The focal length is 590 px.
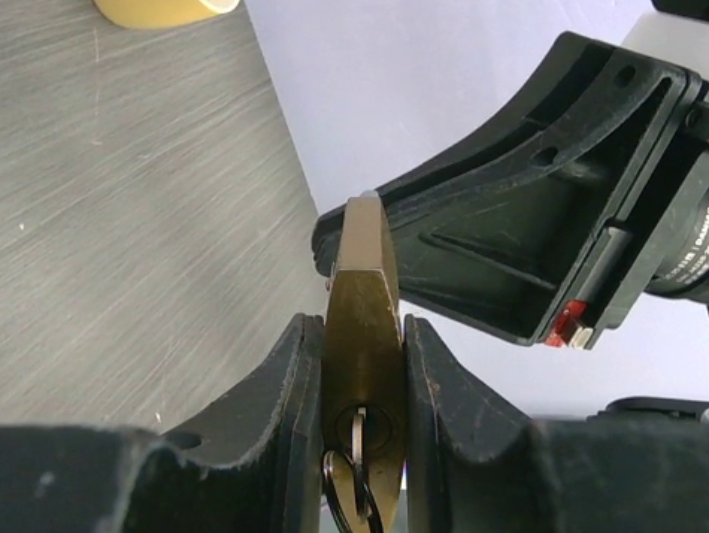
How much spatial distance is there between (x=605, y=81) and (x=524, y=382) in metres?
0.732

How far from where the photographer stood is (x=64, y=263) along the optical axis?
43.9 cm

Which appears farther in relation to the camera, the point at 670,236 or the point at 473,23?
the point at 473,23

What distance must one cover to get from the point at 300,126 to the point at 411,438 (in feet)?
2.296

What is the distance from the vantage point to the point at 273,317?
0.672 m

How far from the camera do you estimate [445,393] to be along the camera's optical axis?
0.092 meters

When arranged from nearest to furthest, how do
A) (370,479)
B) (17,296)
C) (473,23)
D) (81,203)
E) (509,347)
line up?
(370,479) < (17,296) < (81,203) < (473,23) < (509,347)

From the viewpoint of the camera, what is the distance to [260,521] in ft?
0.217

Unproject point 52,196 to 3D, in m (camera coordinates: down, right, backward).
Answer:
(-0.052, -0.221, -0.434)

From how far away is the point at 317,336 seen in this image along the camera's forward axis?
0.417 feet

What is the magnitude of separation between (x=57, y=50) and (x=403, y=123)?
1.314ft

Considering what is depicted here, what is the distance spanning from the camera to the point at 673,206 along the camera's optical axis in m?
0.179

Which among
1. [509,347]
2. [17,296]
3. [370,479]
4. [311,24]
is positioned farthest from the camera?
[509,347]

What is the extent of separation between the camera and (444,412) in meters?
0.084

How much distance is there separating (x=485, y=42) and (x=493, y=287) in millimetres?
520

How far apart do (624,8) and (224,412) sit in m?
0.640

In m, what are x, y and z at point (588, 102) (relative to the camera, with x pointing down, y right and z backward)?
(-0.051, 0.073, -0.178)

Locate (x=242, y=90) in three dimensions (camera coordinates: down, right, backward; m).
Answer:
(-0.195, -0.123, -0.648)

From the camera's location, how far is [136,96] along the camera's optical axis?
0.511m

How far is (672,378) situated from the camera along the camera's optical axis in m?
0.771

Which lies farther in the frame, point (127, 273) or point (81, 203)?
point (127, 273)

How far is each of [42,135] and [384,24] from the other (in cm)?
40.4
